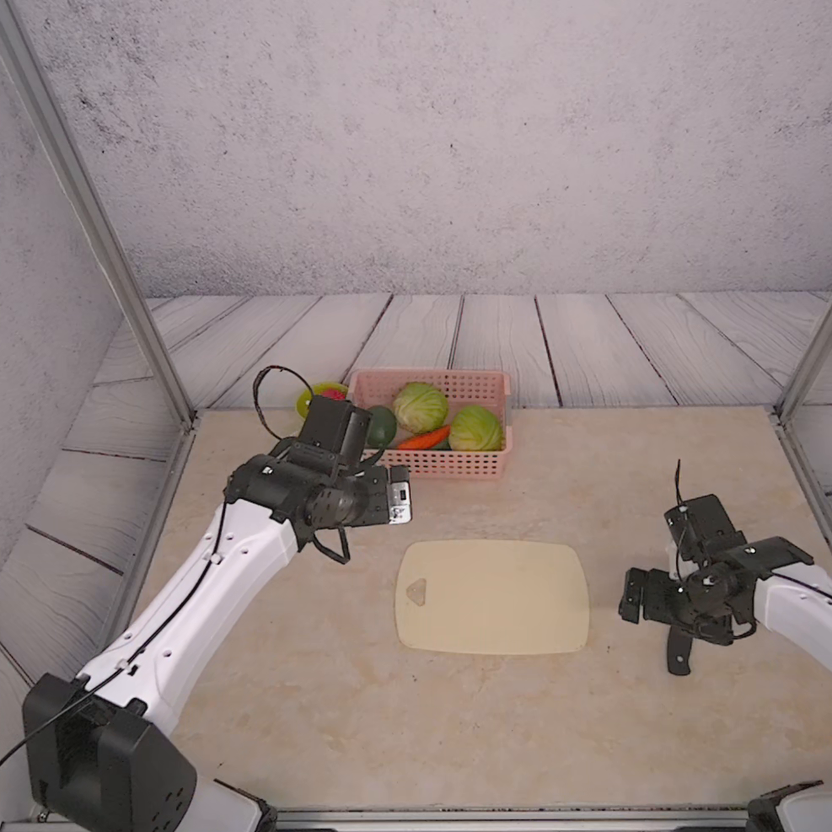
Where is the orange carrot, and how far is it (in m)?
(426, 439), 1.153 m
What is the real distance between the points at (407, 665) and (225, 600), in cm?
49.1
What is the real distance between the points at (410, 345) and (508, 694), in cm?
61.8
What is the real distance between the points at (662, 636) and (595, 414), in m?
0.465
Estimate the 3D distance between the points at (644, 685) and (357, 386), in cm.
70.2
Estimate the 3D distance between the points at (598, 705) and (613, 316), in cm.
63.9
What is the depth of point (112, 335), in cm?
103.3
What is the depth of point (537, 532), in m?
1.059
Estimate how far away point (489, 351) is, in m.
1.167
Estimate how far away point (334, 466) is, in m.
0.602
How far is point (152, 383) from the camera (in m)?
1.179
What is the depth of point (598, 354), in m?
1.170
